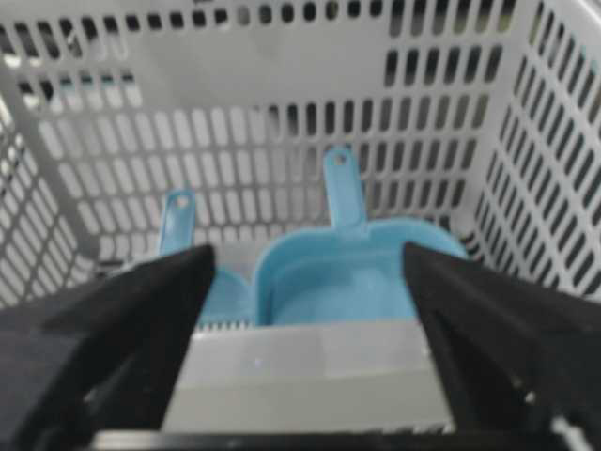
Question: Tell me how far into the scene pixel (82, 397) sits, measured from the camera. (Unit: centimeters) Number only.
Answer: 8.7

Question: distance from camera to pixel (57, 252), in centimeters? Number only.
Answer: 51.2

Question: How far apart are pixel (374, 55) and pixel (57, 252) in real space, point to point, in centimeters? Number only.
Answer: 30.4

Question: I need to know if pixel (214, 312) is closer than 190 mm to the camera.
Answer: Nope

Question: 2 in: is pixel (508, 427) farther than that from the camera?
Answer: Yep

